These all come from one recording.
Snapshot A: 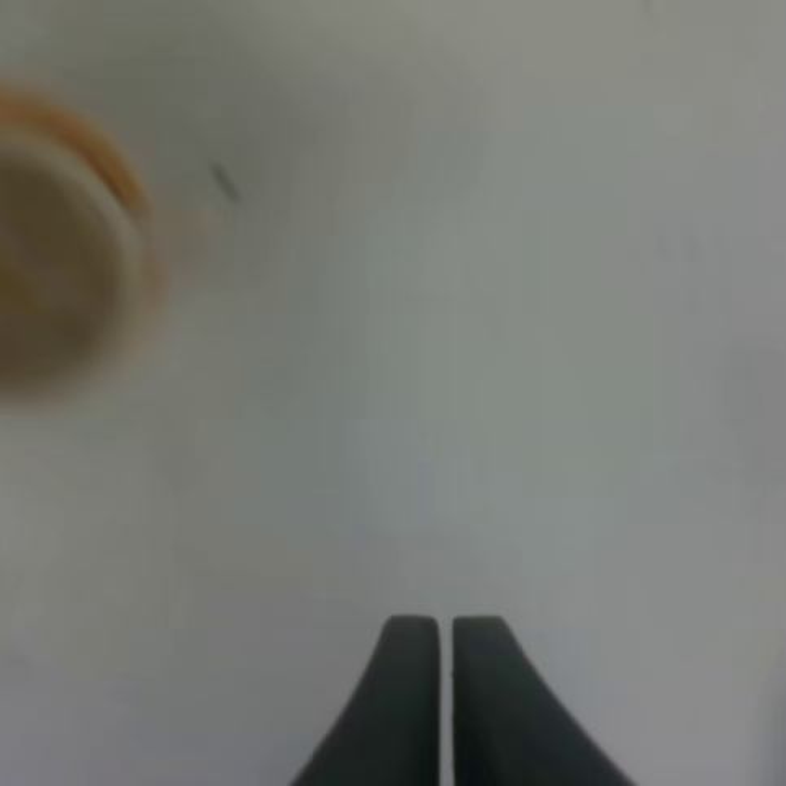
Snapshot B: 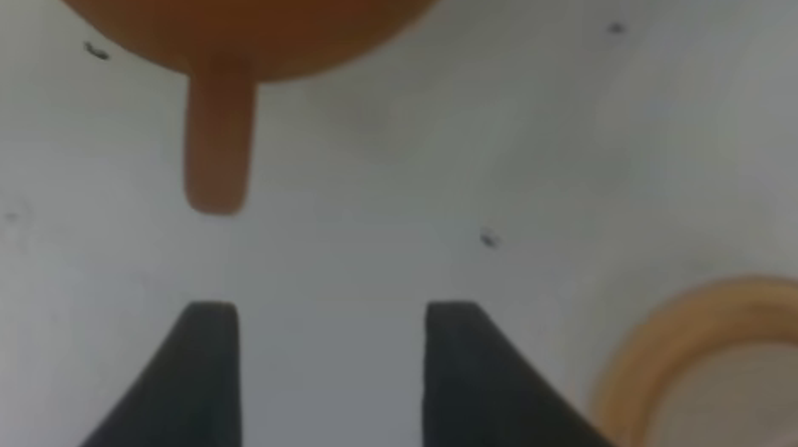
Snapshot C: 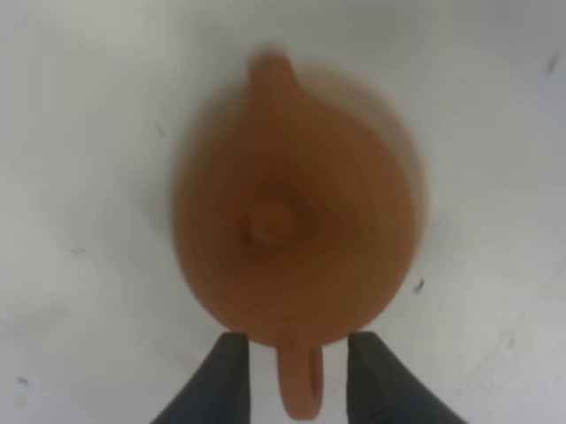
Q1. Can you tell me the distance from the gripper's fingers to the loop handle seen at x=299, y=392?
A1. About 152 mm

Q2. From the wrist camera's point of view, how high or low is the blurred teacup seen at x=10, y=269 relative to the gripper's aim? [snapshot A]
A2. 10 mm up

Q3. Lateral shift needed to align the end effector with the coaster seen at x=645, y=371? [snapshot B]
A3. 77 mm to the right

